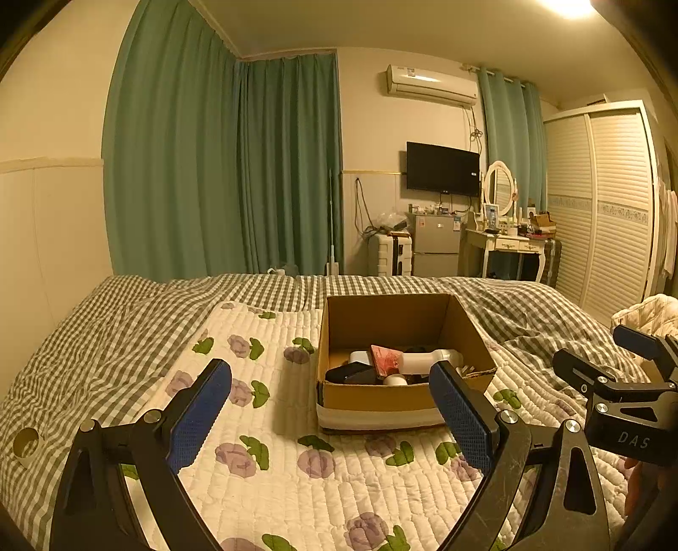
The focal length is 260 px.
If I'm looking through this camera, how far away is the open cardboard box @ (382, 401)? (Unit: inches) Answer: about 10.6 in
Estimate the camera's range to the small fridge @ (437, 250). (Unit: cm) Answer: about 192.8 cm
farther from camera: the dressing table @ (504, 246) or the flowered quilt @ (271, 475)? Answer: the dressing table
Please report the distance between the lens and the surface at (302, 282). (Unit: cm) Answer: about 71.9 cm
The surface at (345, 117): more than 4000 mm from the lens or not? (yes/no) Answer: no
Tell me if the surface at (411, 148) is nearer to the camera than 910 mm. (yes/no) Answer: no
